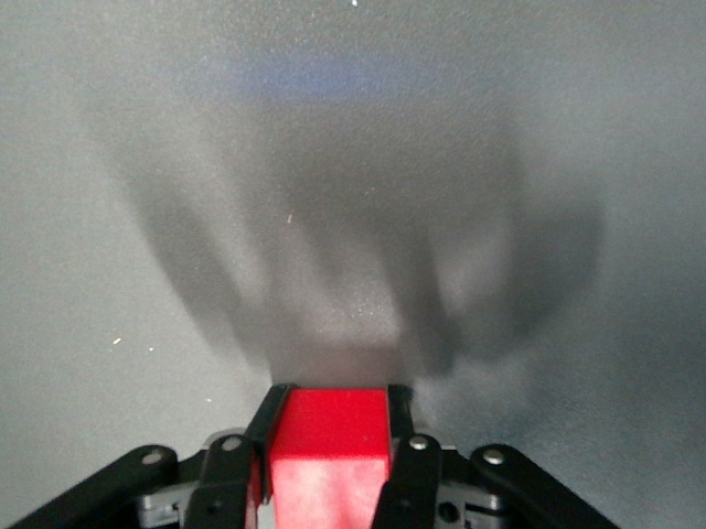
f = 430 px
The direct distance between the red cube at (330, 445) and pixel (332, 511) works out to 1.9 centimetres.
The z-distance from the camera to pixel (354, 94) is 11.7 centimetres.
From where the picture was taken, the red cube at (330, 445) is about 12.9 centimetres away.
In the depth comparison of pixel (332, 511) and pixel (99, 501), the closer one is pixel (99, 501).
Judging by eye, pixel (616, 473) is 16.2 centimetres from the camera.
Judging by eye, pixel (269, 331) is 14.7 centimetres from the camera.
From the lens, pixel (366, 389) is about 15.6 centimetres away.
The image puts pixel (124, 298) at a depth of 14.5 centimetres.
